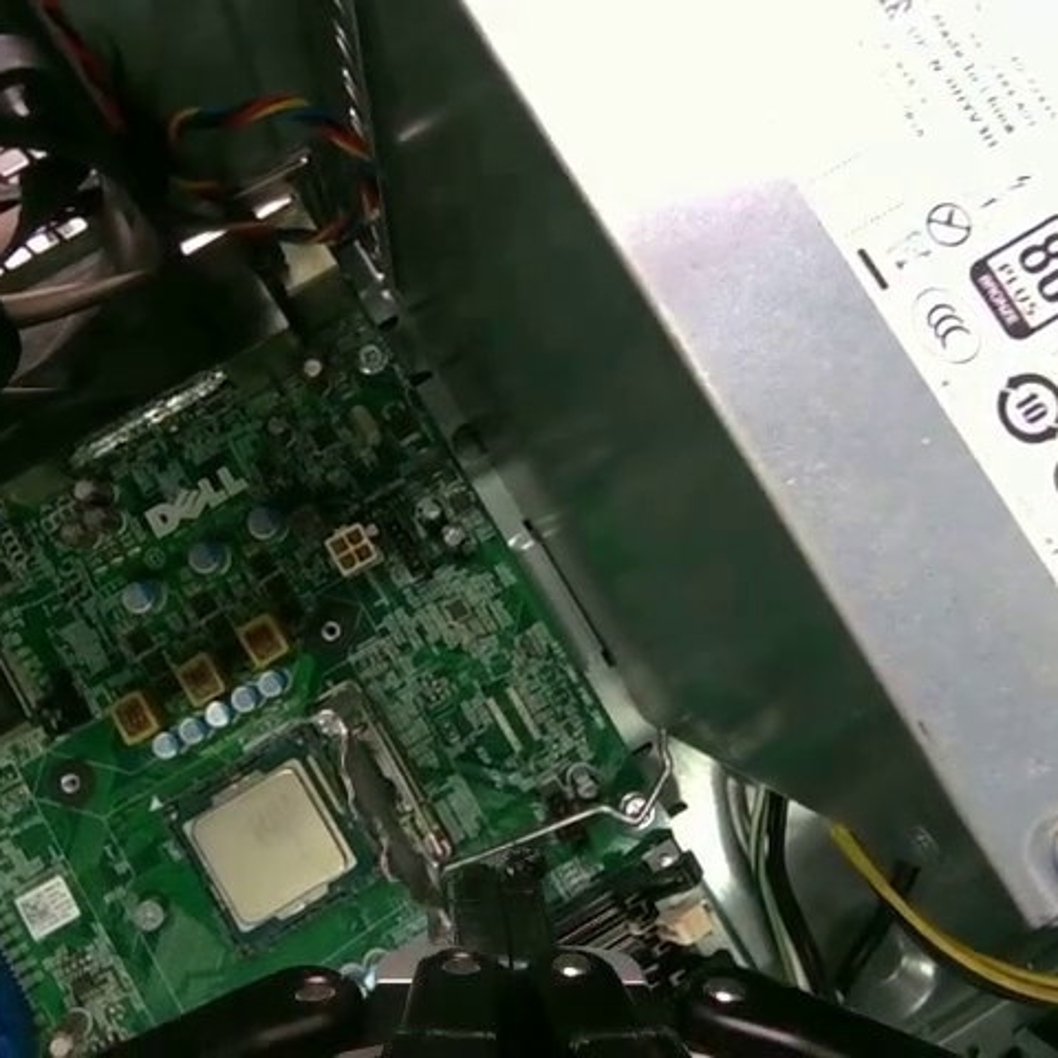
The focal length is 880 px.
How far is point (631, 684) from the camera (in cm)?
21.9
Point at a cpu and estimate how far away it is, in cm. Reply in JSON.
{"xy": [265, 843], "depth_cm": 21.1}
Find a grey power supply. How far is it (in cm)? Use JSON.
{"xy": [843, 441], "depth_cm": 8.3}
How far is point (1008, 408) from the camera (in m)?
0.083
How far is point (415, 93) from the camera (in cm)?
11.8
